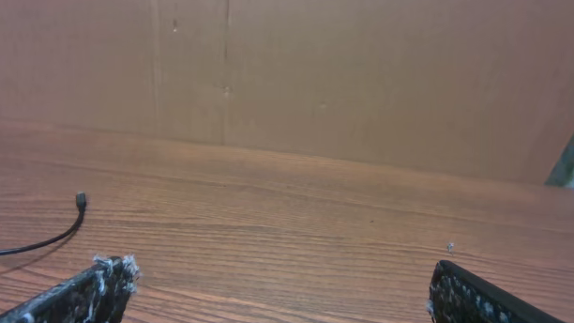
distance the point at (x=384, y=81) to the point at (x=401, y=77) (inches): 1.3
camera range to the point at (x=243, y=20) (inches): 21.5
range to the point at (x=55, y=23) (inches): 22.5
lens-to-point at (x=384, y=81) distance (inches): 22.4
